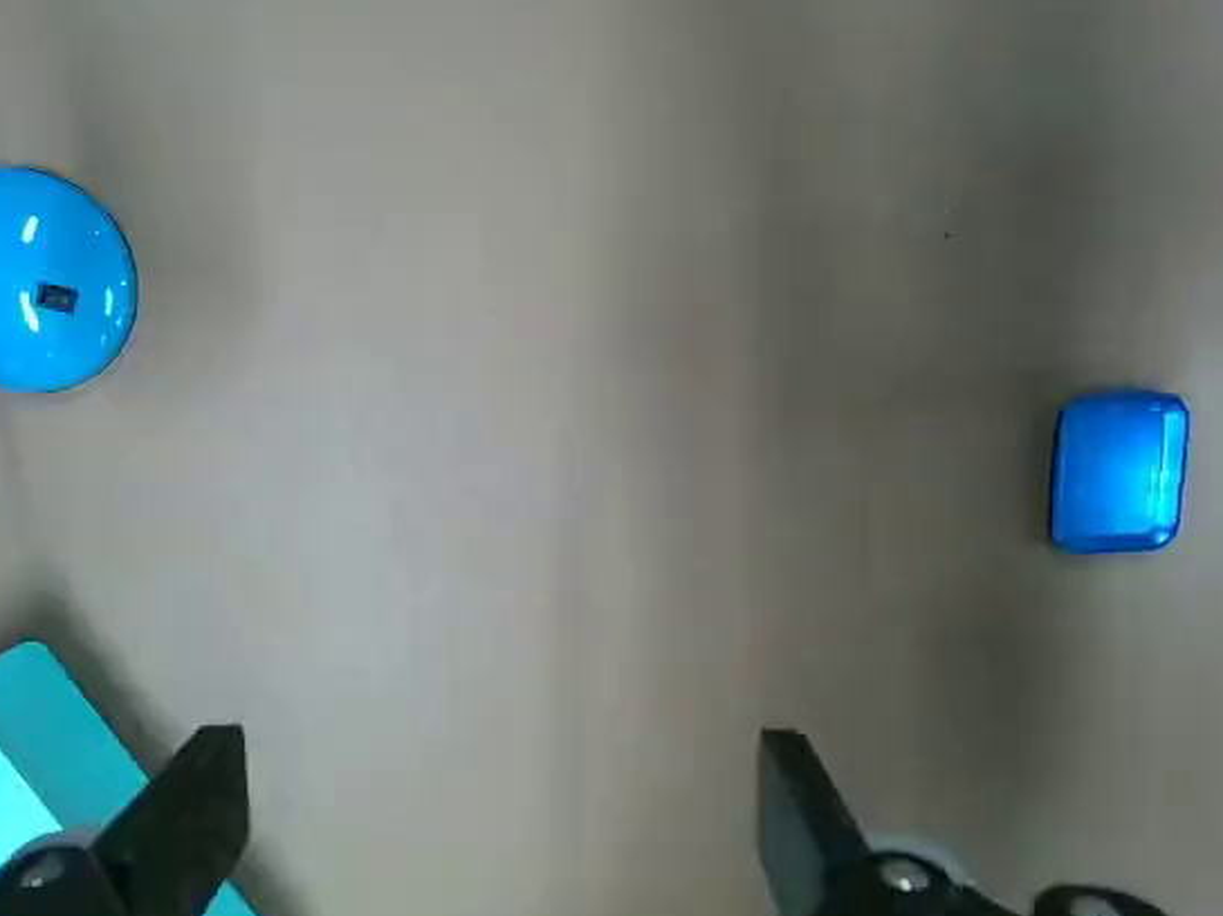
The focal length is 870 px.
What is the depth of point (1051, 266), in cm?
56.8
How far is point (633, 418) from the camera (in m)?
0.58
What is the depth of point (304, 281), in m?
0.56
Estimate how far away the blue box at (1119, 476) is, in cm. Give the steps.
Physical size ≈ 10.4 cm
Opposite edges: (1119, 391), (1119, 551)
Apparent size = 551 − 391 = 160 px
Depth = focal length × physical size ÷ apparent size = 870 × 10.4 ÷ 160 = 56.5 cm
